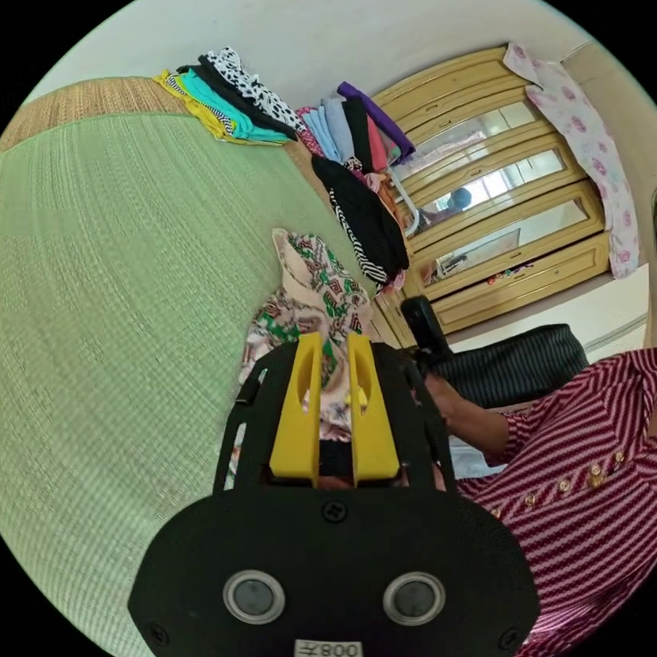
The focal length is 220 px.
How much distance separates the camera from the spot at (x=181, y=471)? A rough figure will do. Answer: about 179 mm
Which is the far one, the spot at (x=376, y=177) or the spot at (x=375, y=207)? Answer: the spot at (x=376, y=177)
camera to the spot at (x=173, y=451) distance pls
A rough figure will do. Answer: about 182 mm
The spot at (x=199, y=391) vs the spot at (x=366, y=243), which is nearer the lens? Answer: the spot at (x=199, y=391)
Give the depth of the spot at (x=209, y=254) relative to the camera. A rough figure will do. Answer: about 315 mm
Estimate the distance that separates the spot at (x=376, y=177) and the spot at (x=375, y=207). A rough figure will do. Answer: about 309 mm
